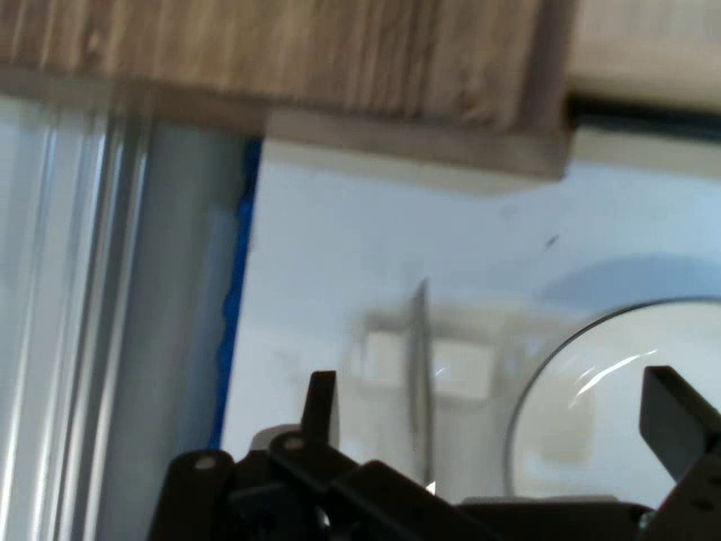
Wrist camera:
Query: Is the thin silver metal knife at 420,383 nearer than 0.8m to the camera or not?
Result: Yes
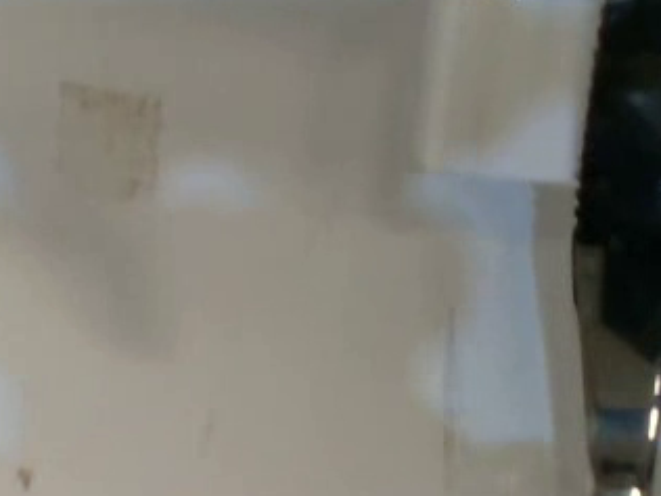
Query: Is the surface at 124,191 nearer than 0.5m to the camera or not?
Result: Yes
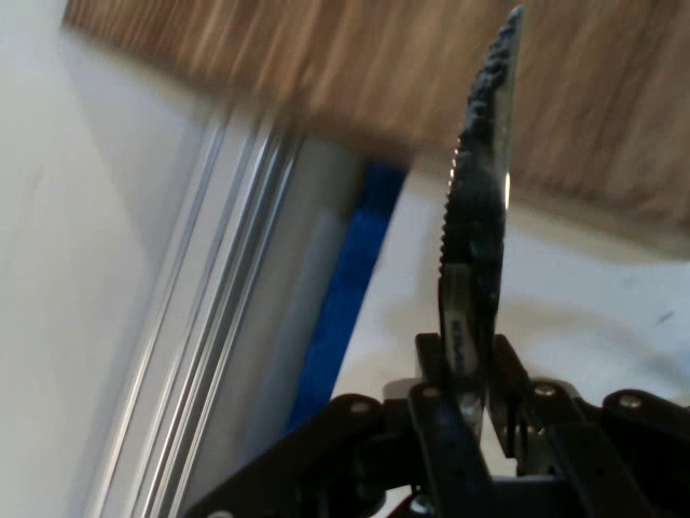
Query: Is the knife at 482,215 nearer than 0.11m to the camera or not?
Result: No
